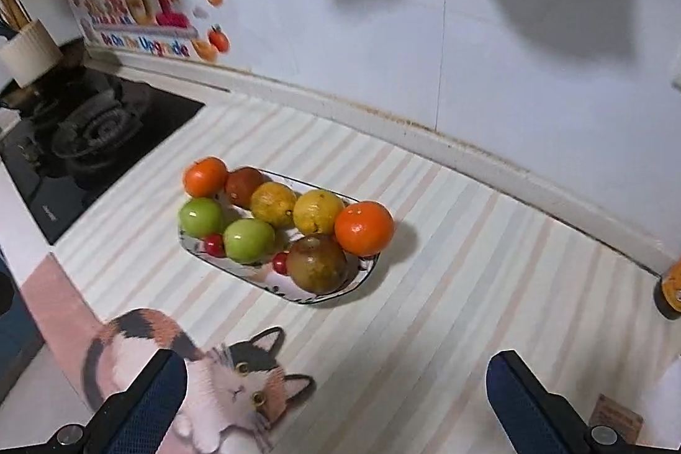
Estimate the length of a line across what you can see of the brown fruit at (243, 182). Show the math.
Physical size ≈ 5.4 cm
Endpoints: (232, 203), (251, 167)
Size in pixels = sqrt((251 - 232)^2 + (203 - 167)^2) = 41 px
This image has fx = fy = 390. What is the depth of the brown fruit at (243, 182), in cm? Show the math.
Depth = focal length * physical size / size in pixels = 390 * 5.4 / 41 = 51.4 cm
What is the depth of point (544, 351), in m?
0.374
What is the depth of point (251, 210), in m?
0.473
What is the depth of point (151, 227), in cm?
53.1
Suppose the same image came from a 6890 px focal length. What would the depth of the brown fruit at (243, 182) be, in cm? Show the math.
Depth = focal length * physical size / size in pixels = 6890 * 5.4 / 41 = 907.5 cm
